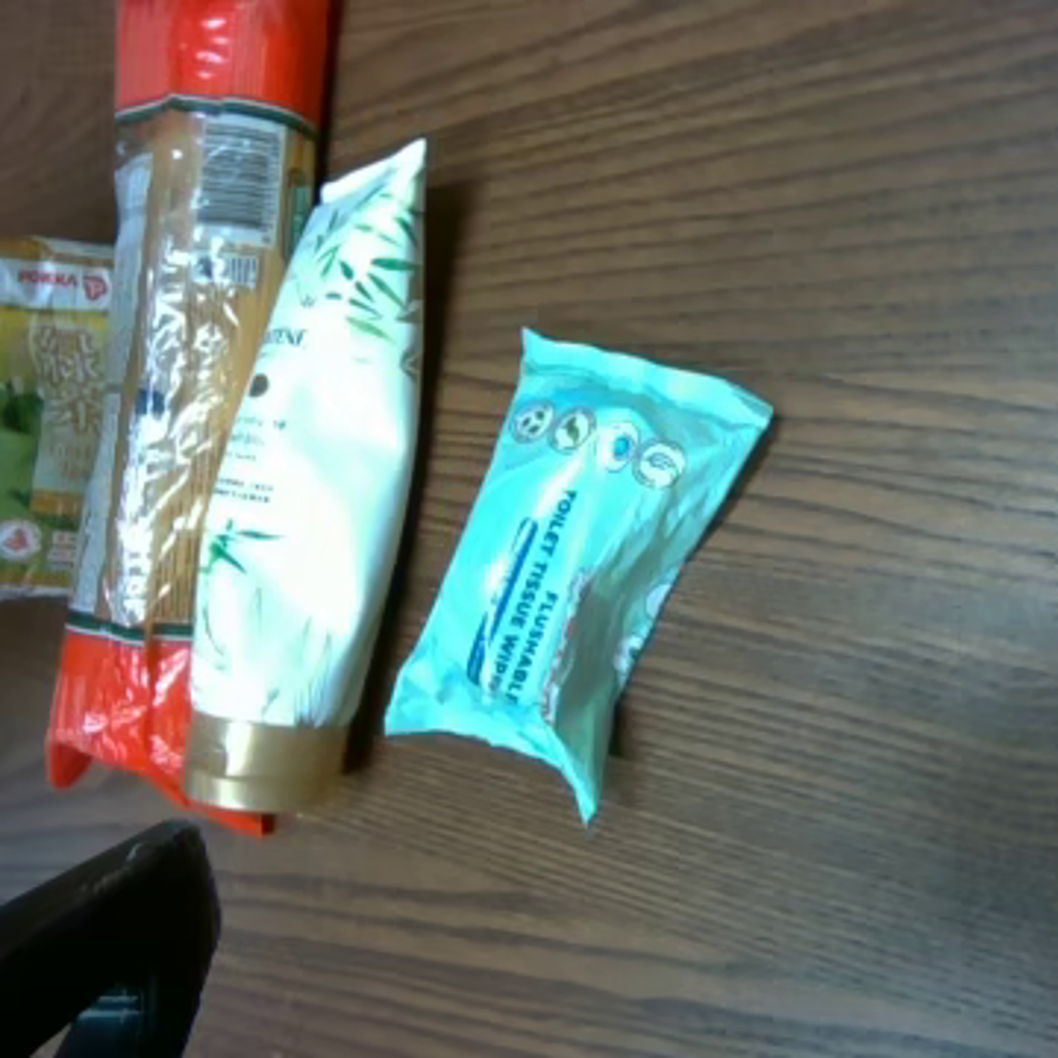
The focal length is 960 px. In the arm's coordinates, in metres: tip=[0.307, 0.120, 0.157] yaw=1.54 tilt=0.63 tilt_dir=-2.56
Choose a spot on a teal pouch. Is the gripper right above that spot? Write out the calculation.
Teal pouch: pixel (630, 430)
Spot straight below the gripper: (922, 705)
Error right in the picture ≈ -0.074 m
Error up in the picture ≈ 0.074 m
Picture right, in the arm's axes = (cos(yaw), sin(yaw)) = (cos(1.54), sin(1.54)) = (0.031, 1.000)
Picture up, in the arm's axes = (-sin(yaw), cos(yaw)) = (-1.000, 0.031)
Move = error right × picture right + error up × picture up = -0.074 × (0.031, 1.000) + 0.074 × (-1.000, 0.031) = (-0.076, -0.072) m
Target = tip + move = (0.307, 0.120) + (-0.076, -0.072) = (0.231, 0.048) m
Length of the move = √((-0.076)² + (-0.072)²) = 0.105 m
Lined up (within 0.02 m)? 0.105 ≥ 0.02, so no
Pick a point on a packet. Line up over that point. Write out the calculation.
Packet: pixel (22, 283)
Spot straight below the gripper: (922, 705)
Error right in the picture ≈ -0.308 m
Error up in the picture ≈ 0.139 m
Picture right, in the arm's axes = (cos(yaw), sin(yaw)) = (cos(1.54), sin(1.54)) = (0.031, 1.000)
Picture up, in the arm's axes = (-sin(yaw), cos(yaw)) = (-1.000, 0.031)
Move = error right × picture right + error up × picture up = -0.308 × (0.031, 1.000) + 0.139 × (-1.000, 0.031) = (-0.149, -0.304) m
Target = tip + move = (0.307, 0.120) + (-0.149, -0.304) = (0.158, -0.184) m
Length of the move = √((-0.149)² + (-0.304)²) = 0.339 m
Already lined up (within 0.02 m)? 0.339 ≥ 0.02, so no
